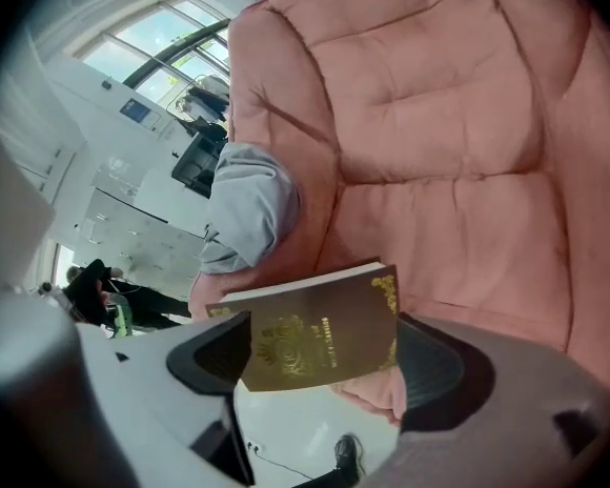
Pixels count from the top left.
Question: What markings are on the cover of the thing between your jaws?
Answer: It has gold lettering and ornate gold decorations at its corners.

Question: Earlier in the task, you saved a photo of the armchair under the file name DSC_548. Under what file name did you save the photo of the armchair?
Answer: I saved the armchair photo as DSC_548.

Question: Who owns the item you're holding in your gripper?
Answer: Can't tell from the photo.

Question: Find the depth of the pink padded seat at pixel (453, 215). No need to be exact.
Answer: It's roughly 175 millimeters from the lens.

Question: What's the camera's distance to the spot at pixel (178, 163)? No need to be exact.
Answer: Its depth is about 1690 millimeters.

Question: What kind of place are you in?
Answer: A bright indoor room with large windows.

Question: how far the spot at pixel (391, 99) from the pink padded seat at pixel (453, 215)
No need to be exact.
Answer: Straight line: 210 millimeters.

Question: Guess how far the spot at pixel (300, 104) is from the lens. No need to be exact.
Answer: Looks like 237 millimeters.

